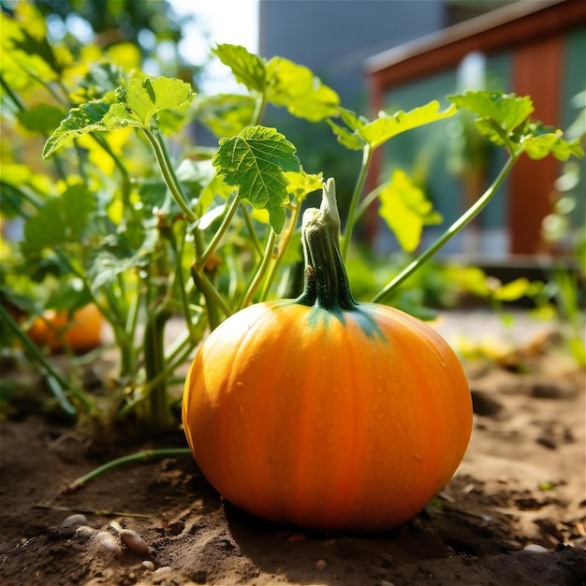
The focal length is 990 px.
Question: Width across the pumpkin stem seen at (325, 256), please. Measure in inches.
Answer: 1.0

Question: Measure the width of the orange pumpkin seen at (326, 403) from the image. Measure in inches.
Answer: 7.4

Question: Check the length of the pumpkin stem seen at (325, 256). Measure in inches.
Answer: 3.6

Question: Guess how far the orange pumpkin seen at (326, 403) is from the lens. Measure in inches.
Answer: 26.2

